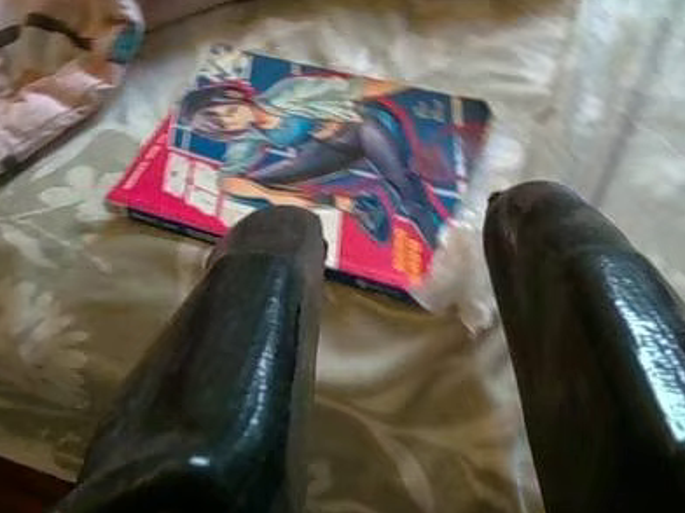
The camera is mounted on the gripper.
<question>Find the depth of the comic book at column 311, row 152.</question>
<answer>45.3 cm</answer>
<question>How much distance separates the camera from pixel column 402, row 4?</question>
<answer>54.4 cm</answer>
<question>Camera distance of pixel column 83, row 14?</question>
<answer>51.7 cm</answer>
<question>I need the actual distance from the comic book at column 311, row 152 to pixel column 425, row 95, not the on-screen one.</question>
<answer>8.5 cm</answer>
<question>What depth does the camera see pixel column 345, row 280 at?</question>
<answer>40.4 cm</answer>
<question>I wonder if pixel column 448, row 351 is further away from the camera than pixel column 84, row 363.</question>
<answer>No</answer>
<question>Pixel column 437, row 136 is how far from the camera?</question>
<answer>44.8 cm</answer>
